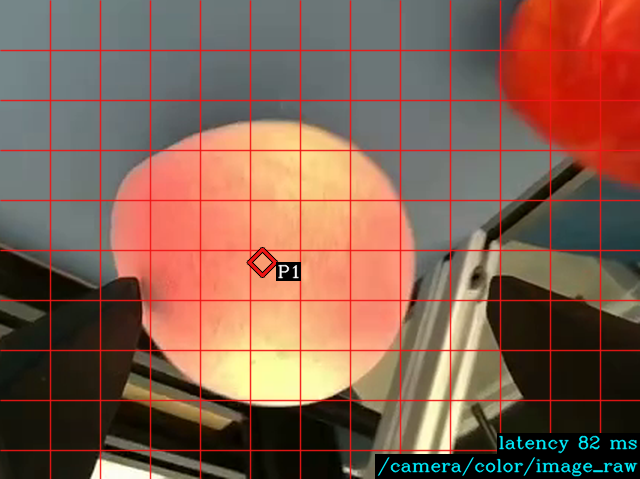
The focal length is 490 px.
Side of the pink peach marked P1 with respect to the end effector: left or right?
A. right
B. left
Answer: B
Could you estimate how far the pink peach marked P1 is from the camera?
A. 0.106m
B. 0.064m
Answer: A
